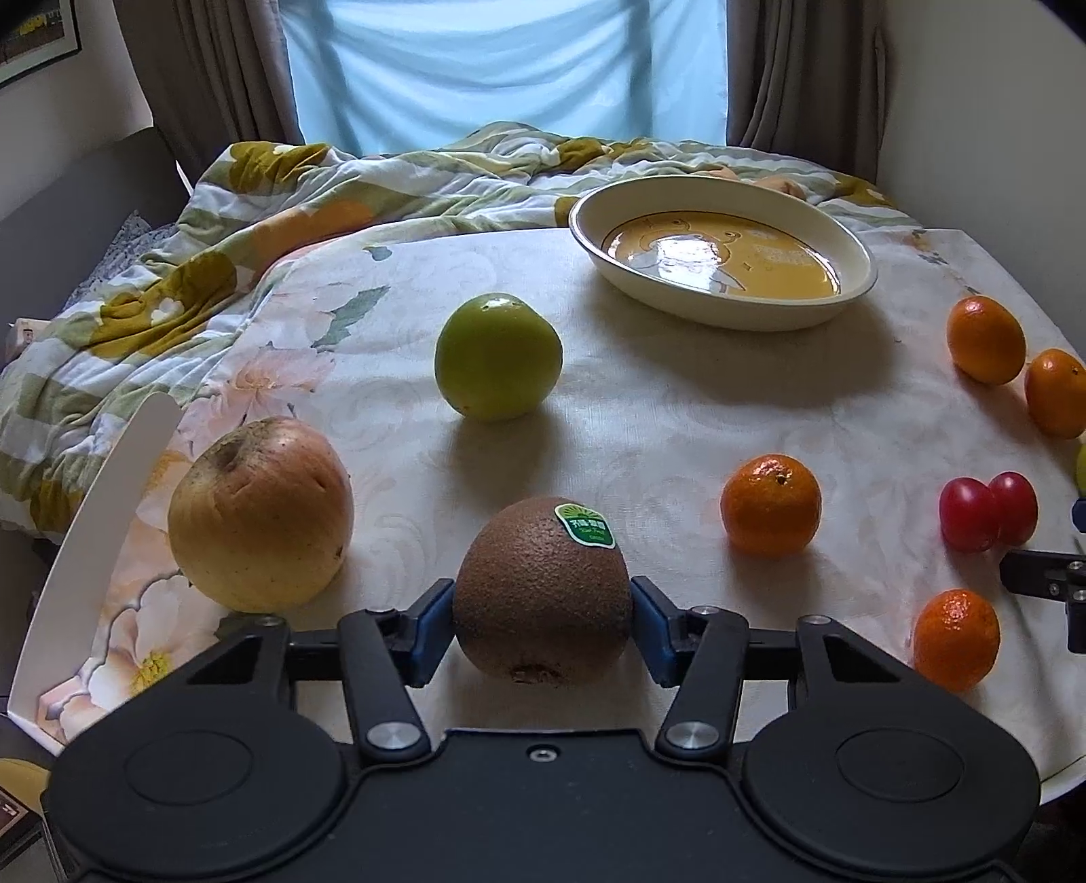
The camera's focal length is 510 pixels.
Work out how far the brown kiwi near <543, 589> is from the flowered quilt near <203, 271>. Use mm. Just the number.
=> 949
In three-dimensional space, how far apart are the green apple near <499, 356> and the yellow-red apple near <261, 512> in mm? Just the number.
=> 106
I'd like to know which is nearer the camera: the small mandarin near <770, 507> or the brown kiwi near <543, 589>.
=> brown kiwi
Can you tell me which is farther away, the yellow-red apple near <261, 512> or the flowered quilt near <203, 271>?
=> flowered quilt
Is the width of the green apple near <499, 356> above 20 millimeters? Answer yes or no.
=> yes
